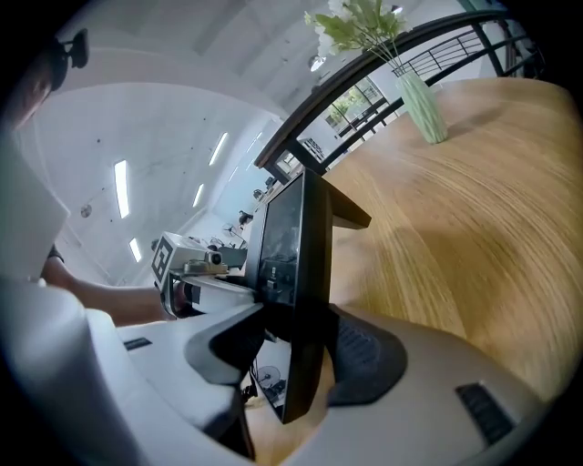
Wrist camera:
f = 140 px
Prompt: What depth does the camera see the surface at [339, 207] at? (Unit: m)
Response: 0.12 meters.

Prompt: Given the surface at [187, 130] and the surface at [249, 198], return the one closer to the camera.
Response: The surface at [187, 130].

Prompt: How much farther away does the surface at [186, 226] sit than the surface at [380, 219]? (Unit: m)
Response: 4.48 meters.

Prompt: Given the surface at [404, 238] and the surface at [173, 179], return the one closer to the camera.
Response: The surface at [404, 238].

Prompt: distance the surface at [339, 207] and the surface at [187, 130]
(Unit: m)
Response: 4.44 meters.

